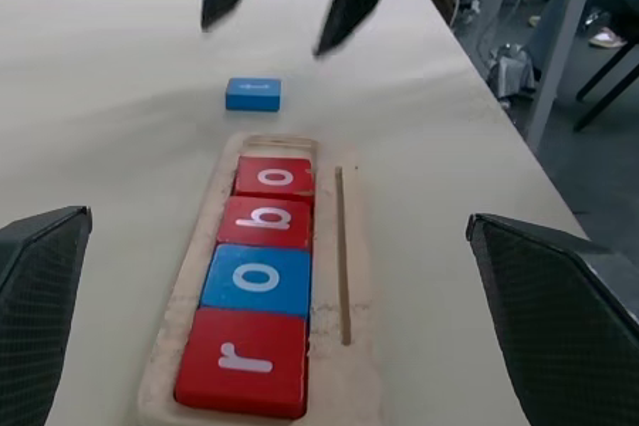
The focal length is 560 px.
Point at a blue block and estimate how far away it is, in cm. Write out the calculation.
Pixel: (261, 280)
Opposite edges: (208, 273), (308, 285)
Apparent span = √((308 − 208)² + (285 − 273)²) = 101 px
True span ≈ 3.2 cm
Depth = focal length × true span ÷ apparent span = 560 × 3.2 ÷ 101 = 17.7 cm
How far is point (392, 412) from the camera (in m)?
0.150
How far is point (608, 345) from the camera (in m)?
0.065
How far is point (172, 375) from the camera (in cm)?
14.7
